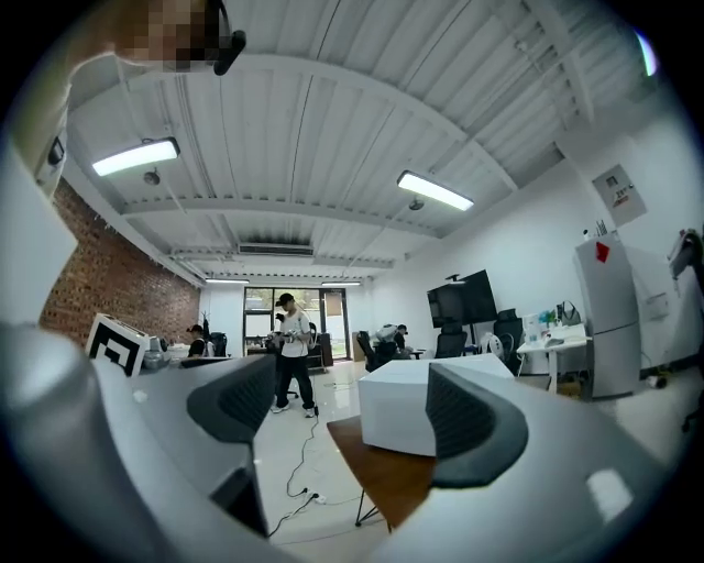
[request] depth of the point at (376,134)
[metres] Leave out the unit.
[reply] 1.59
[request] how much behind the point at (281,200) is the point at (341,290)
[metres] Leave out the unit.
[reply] 2.60
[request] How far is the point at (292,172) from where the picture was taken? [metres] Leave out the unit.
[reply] 1.97
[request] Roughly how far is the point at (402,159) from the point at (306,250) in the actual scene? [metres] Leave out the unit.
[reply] 2.62
